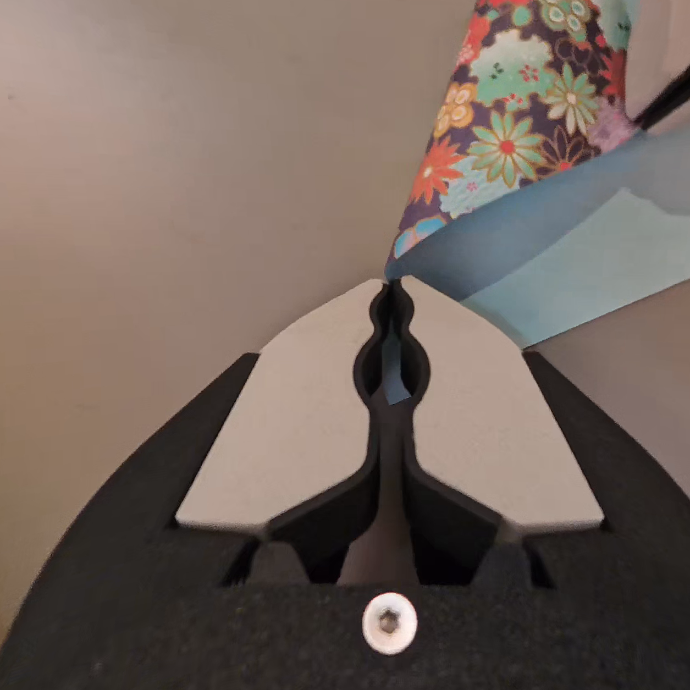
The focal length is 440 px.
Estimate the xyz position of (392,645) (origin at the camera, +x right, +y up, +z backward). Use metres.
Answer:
(0.006, -0.032, -0.050)

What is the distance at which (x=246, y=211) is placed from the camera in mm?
167

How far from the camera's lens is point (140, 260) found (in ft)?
0.59

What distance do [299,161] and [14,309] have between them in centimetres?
13.2

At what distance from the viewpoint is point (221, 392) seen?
0.293 ft

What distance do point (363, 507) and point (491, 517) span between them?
0.069 ft

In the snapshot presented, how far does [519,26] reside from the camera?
0.12 metres

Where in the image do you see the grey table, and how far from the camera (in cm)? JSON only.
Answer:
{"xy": [126, 101], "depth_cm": 19.0}

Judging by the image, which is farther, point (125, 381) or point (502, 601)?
point (125, 381)

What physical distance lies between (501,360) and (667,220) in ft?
0.27

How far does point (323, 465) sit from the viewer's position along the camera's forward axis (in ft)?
0.24

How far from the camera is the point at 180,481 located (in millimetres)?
74

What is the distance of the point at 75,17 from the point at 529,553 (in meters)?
0.27

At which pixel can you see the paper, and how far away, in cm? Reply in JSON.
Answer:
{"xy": [531, 84], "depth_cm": 11.3}

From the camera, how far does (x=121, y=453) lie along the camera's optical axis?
173 mm

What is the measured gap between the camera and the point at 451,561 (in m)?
0.13

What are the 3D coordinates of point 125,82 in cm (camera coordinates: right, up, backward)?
(-9.0, 11.1, -19.2)
